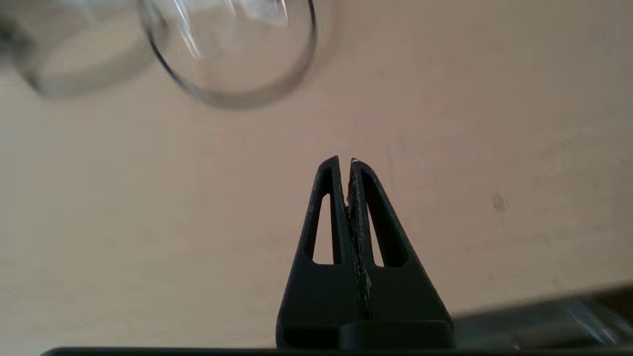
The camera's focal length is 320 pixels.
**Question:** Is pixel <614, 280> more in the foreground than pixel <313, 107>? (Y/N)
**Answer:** Y

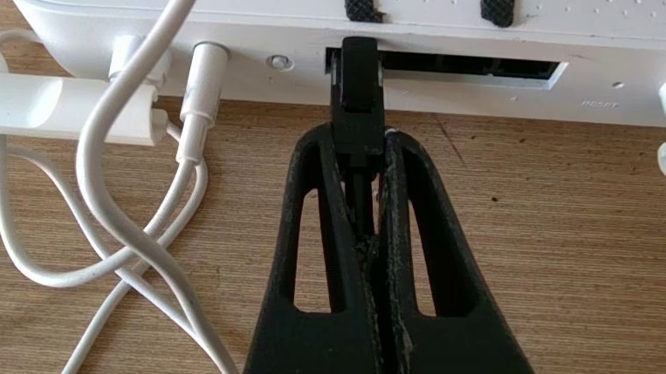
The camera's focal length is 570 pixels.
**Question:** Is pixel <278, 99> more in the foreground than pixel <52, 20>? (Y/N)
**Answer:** N

